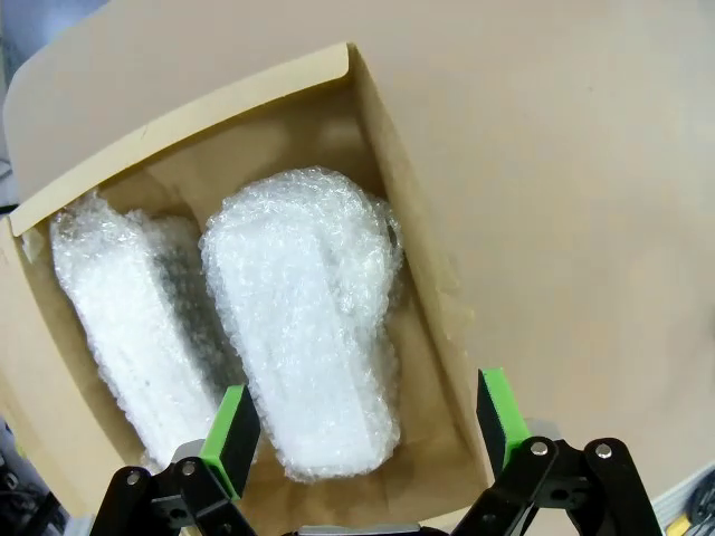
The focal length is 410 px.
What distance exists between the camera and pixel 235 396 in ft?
0.447

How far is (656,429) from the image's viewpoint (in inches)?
11.59

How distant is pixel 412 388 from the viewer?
0.266 metres

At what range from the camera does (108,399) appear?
0.604 ft

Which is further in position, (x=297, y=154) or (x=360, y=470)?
(x=297, y=154)

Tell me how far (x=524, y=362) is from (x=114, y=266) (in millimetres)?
259

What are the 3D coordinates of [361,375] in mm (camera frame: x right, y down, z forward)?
(0, 44, 170)

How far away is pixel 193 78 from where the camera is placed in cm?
21.2

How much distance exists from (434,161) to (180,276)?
0.155 metres

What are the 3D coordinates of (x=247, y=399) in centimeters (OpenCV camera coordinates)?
(-4.2, 4.6, 14.1)

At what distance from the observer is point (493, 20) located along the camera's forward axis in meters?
0.208

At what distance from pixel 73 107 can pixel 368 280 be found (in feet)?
0.777

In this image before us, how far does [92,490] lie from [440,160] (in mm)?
318

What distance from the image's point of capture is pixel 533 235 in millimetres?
243

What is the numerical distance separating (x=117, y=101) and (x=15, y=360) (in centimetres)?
17.8

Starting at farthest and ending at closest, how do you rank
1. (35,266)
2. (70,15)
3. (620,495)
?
(70,15)
(35,266)
(620,495)

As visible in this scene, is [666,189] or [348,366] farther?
[666,189]

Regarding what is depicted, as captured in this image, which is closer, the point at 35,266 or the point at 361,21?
the point at 35,266

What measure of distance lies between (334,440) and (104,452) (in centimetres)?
13.5

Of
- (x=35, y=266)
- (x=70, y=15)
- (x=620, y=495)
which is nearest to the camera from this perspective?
(x=620, y=495)

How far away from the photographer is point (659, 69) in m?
0.213

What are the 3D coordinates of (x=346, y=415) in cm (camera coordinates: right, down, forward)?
(-0.6, 6.4, 17.7)

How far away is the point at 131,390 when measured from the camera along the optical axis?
0.175 meters
